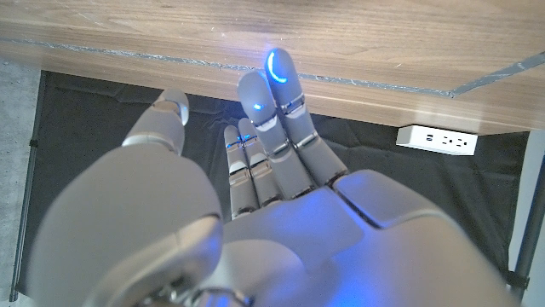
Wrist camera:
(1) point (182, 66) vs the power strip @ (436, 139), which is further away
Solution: The power strip @ (436, 139)
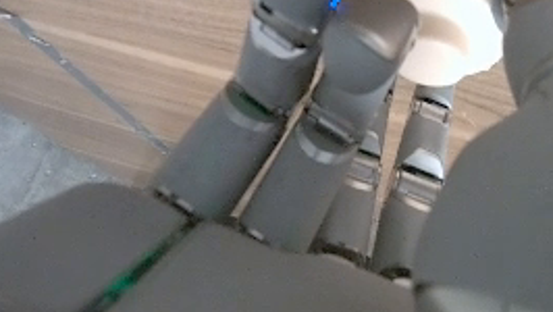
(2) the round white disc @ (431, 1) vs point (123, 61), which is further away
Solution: Point (123, 61)
